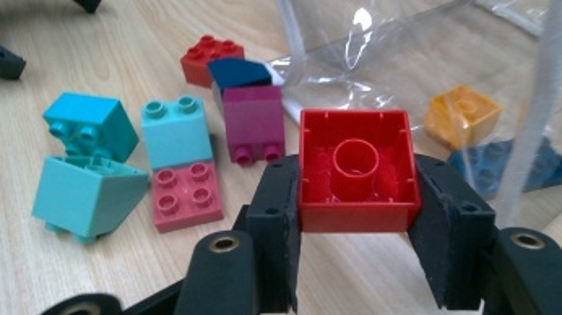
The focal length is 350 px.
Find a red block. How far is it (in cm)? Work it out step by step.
Pixel: (210, 49)
Endpoints: (187, 79), (229, 41)
Size in the image = √((229 − 187)² + (79 − 41)²) = 57 px
Actual size ≈ 3.9 cm
Distance = focal length × actual size ÷ size in the image = 350 × 3.9 ÷ 57 = 23.9 cm
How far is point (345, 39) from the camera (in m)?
0.292
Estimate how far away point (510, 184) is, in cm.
12.3
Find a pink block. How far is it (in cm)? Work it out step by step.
Pixel: (254, 111)
Endpoints: (251, 86), (257, 159)
Size in the image = √((257 − 251)² + (159 − 86)²) = 73 px
Actual size ≈ 4.1 cm
Distance = focal length × actual size ÷ size in the image = 350 × 4.1 ÷ 73 = 19.7 cm
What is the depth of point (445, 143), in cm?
21.7
